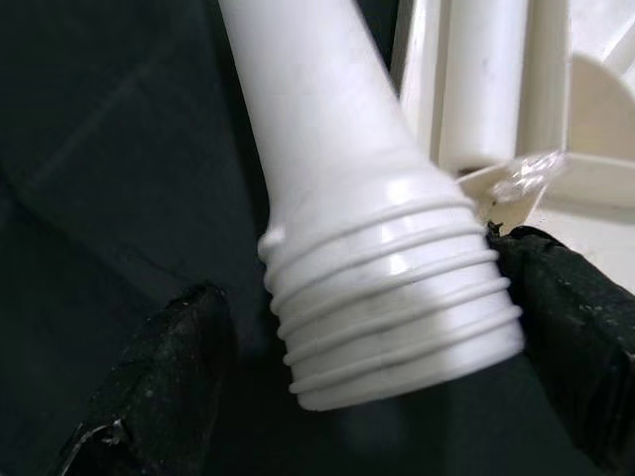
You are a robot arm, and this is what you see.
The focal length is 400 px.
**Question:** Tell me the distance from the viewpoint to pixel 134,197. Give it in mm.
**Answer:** Around 127 millimetres.

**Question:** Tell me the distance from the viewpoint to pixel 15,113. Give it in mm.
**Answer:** Around 129 millimetres.

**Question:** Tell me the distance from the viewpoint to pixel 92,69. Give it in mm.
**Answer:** Around 133 millimetres.

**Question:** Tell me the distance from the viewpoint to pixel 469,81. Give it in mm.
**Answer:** Around 120 millimetres.

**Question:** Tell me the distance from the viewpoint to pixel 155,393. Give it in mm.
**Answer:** Around 65 millimetres.

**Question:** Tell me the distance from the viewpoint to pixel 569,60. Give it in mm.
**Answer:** Around 111 millimetres.

